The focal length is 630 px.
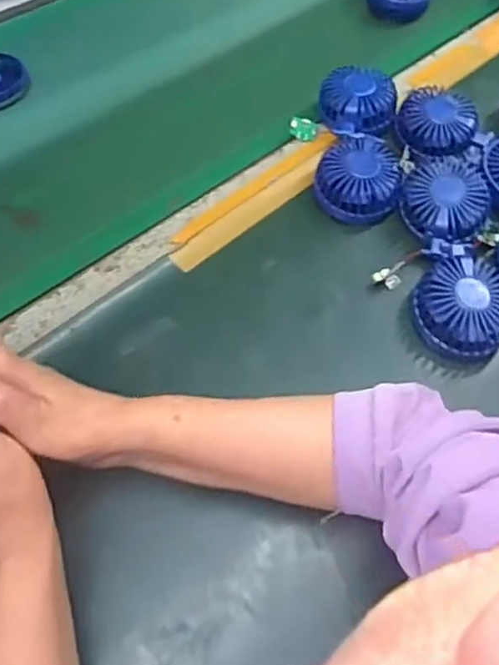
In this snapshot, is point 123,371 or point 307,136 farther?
point 307,136

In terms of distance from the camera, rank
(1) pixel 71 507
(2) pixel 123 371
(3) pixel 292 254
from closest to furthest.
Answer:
(1) pixel 71 507 → (2) pixel 123 371 → (3) pixel 292 254

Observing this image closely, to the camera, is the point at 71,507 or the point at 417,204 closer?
the point at 71,507

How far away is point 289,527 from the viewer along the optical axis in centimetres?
51.5

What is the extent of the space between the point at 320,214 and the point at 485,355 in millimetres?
205

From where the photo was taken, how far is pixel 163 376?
0.56 metres

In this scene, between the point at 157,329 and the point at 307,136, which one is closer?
the point at 157,329

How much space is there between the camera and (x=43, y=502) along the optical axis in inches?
16.77

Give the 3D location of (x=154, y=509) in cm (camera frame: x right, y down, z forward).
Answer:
(-6.7, 11.9, 50.9)

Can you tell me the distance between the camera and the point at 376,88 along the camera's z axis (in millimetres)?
640

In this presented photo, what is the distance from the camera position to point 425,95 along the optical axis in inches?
24.97

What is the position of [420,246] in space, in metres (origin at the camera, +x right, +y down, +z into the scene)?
(0.166, -0.085, 0.604)

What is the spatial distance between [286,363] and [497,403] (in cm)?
18.2

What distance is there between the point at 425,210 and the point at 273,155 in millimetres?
175

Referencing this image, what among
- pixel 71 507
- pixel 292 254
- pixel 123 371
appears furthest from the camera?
pixel 292 254

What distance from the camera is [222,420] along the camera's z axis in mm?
463

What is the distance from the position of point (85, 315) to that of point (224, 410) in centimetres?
17.9

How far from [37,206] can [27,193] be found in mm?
17

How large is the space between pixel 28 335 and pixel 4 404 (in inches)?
6.32

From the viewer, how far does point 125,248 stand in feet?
1.99

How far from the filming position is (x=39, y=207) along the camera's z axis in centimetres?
65.2

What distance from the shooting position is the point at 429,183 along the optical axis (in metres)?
0.59

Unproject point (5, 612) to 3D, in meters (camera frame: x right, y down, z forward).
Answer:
(-0.135, 0.147, 0.414)
